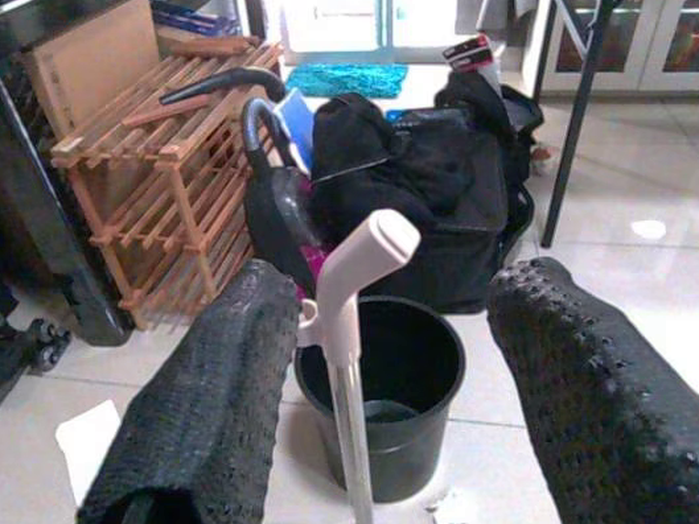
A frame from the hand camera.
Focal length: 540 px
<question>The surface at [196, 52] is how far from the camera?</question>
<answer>The range from the camera to the surface at [196, 52] is 1.255 meters.</answer>
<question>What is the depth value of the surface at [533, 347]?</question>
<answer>The image puts the surface at [533, 347] at a depth of 0.085 meters.</answer>
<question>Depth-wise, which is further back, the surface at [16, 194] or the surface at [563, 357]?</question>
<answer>Between the surface at [16, 194] and the surface at [563, 357], the object deeper in the scene is the surface at [16, 194].</answer>
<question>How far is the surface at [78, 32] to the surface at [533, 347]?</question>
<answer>Going straight from the surface at [78, 32] to the surface at [533, 347] covers 1.172 meters.</answer>
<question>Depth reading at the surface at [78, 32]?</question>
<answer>The camera is separated from the surface at [78, 32] by 1.013 meters.</answer>
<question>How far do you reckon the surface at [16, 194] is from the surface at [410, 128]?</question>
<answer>In the real scene, the surface at [16, 194] and the surface at [410, 128] are separated by 0.888 meters, point to point.</answer>
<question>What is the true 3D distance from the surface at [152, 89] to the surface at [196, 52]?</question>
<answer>The surface at [196, 52] lies at a distance from the surface at [152, 89] of about 0.188 meters.</answer>
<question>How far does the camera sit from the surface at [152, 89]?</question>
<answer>The surface at [152, 89] appears at a camera distance of 1.131 meters.</answer>
